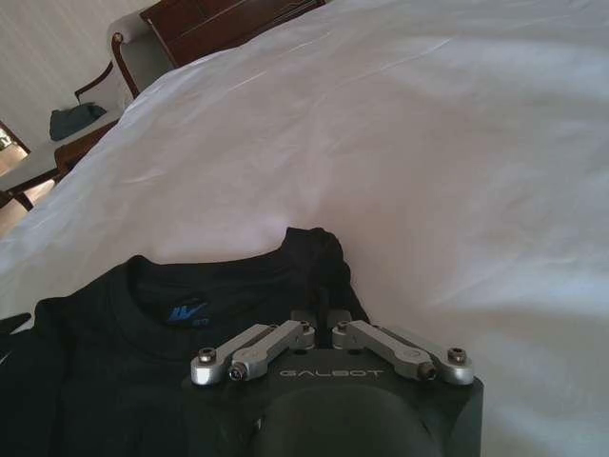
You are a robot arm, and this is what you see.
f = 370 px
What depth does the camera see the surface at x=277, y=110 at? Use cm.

Approximately 52.2 centimetres

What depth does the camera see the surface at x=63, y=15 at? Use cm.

Approximately 294.4 centimetres

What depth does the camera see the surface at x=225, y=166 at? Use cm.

Approximately 45.6 centimetres

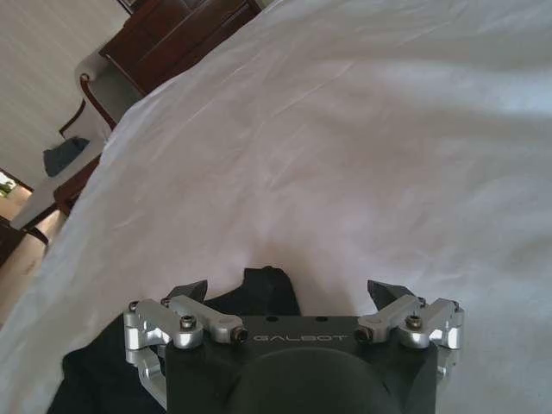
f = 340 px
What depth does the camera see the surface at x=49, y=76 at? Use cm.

Approximately 307.1 centimetres

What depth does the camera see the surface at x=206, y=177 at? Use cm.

Approximately 51.7 centimetres

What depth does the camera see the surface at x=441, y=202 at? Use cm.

Approximately 25.4 centimetres

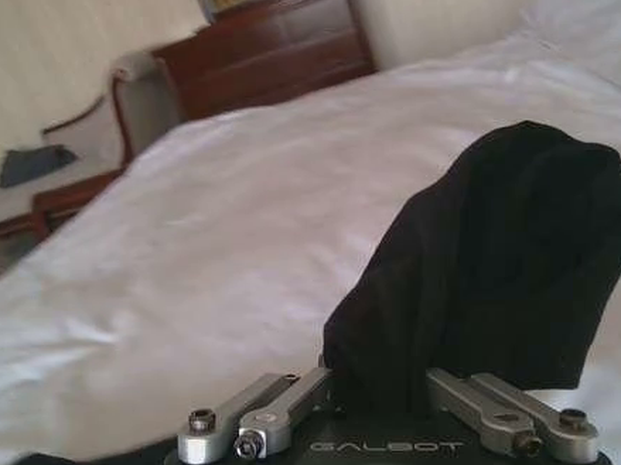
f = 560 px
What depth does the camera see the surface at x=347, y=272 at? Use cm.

Approximately 57.1 centimetres

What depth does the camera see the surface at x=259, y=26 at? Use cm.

Approximately 294.5 centimetres

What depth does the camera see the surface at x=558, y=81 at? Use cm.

Approximately 88.3 centimetres

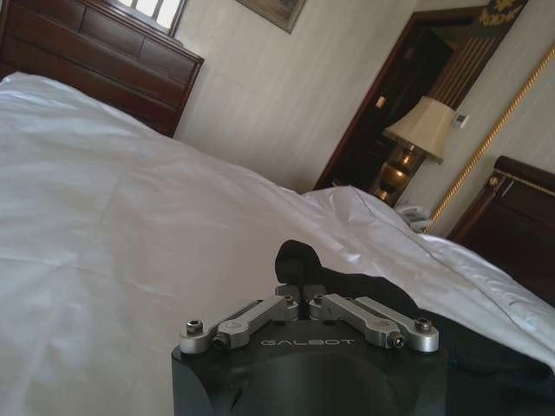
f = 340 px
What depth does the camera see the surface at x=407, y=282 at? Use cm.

Approximately 93.8 centimetres

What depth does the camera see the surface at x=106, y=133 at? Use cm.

Approximately 87.7 centimetres

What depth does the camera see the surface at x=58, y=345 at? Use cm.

Approximately 32.2 centimetres

